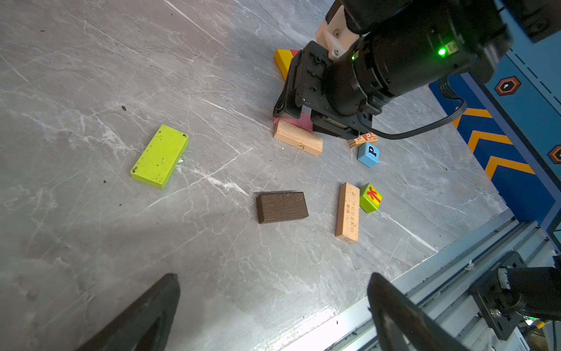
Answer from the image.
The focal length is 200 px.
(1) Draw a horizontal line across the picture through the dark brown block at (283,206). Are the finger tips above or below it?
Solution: Below.
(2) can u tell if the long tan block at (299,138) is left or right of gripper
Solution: Right.
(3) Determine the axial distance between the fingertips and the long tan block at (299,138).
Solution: Roughly 215mm.
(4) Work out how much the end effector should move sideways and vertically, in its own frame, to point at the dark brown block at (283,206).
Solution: 14mm right, 51mm down.
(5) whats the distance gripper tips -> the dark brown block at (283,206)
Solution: Roughly 139mm.
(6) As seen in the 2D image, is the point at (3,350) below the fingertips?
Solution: Yes.
